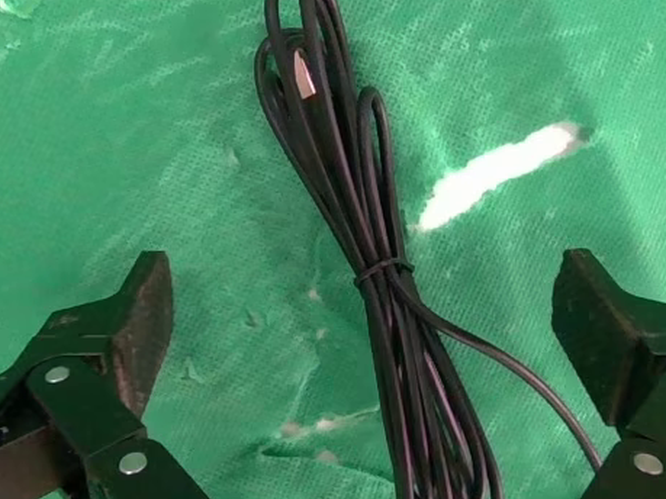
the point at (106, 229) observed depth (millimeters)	159
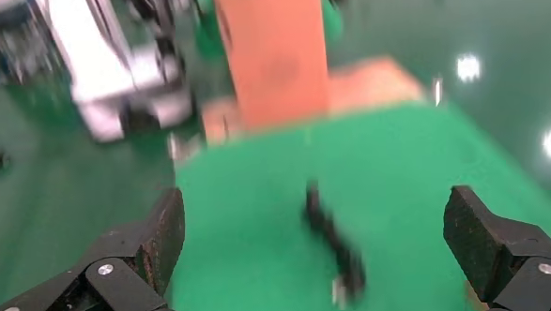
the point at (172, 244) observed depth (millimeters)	132
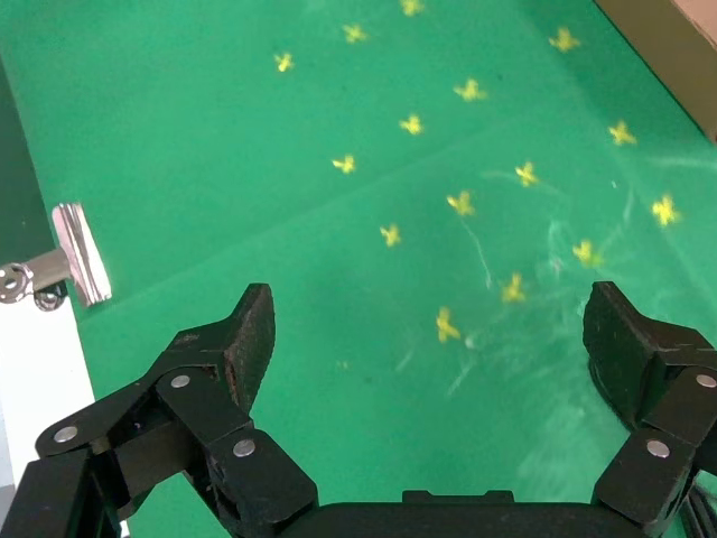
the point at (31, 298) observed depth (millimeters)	318
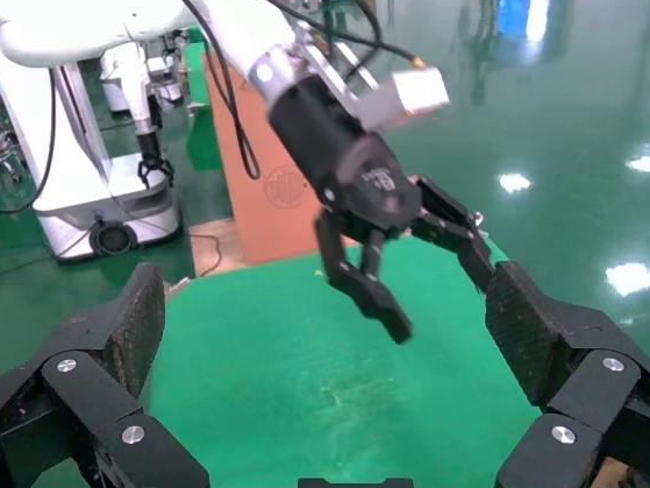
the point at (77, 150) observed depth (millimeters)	1827
